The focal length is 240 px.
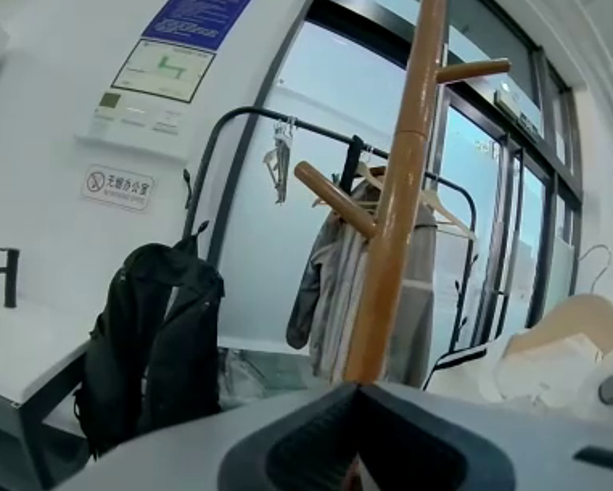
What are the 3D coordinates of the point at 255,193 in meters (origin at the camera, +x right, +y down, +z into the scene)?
(-0.232, -0.230, 1.101)

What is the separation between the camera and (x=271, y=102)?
1.134 m

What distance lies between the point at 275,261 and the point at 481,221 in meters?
1.426

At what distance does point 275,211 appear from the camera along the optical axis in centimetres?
112.4

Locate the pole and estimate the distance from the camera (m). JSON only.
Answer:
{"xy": [399, 231], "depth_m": 0.182}

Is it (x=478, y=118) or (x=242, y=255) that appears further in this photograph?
(x=478, y=118)

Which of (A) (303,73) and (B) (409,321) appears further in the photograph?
(A) (303,73)

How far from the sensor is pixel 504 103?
1.390m

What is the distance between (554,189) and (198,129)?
295.7cm

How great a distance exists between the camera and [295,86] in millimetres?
1171

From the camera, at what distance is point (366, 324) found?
0.584 ft

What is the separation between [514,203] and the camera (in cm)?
148.7

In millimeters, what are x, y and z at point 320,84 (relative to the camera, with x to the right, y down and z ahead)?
(49, -874, 1211)

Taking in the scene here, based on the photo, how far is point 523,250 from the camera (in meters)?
1.554

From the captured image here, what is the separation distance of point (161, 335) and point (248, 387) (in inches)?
41.47

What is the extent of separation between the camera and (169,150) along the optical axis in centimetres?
70.2

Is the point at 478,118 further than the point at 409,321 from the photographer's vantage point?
Yes

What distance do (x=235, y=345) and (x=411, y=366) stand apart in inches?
31.47
